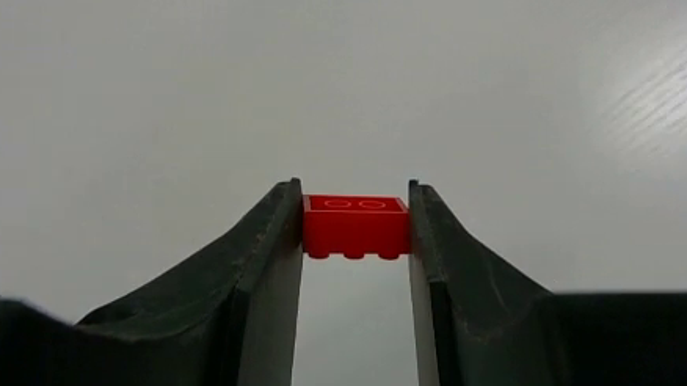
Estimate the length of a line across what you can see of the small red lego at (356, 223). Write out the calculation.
True size ≈ 1.4 cm
Edge pixels: (356, 257), (357, 196)
Apparent size = sqrt((357 - 356)^2 + (257 - 196)^2) = 61 px
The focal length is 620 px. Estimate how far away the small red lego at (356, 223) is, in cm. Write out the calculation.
Depth = focal length * true size / apparent size = 620 * 1.4 / 61 = 14.2 cm
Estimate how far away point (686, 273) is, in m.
0.324
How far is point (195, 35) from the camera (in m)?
0.441
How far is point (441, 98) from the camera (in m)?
0.377
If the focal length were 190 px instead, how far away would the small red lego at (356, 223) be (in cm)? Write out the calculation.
Depth = focal length * true size / apparent size = 190 * 1.4 / 61 = 4.4 cm
